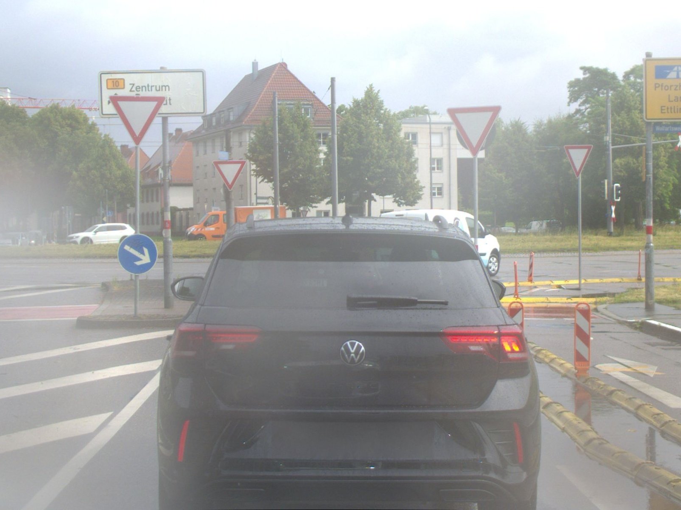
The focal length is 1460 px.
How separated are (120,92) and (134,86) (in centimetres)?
26

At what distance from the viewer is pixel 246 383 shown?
631cm

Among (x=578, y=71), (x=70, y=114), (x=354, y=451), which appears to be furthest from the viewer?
(x=70, y=114)

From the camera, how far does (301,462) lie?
20.4 feet

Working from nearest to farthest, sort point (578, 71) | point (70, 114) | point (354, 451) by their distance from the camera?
point (354, 451)
point (578, 71)
point (70, 114)

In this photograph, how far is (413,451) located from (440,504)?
0.82ft

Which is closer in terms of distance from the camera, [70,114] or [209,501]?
[209,501]

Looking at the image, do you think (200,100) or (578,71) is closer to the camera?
(578,71)

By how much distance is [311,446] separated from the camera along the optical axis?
617cm

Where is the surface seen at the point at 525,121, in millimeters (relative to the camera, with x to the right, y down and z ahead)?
(2679, -1933, 21214)

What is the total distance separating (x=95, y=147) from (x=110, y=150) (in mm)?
4149

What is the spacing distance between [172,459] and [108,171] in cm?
1939

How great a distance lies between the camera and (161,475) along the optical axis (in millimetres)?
6249

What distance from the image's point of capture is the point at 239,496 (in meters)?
6.21

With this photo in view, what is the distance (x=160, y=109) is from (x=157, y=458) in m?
15.4

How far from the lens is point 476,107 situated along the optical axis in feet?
70.5

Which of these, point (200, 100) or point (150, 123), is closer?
point (150, 123)

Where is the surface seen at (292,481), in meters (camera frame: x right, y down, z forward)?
(-0.20, 0.95, 6.15)

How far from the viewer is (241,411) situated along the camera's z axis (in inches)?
247

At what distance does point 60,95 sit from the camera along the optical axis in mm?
25030

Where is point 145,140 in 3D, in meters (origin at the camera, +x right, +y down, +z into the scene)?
(-2.84, -1.66, 21.17)

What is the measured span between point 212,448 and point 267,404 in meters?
0.31

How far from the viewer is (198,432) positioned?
20.6 feet
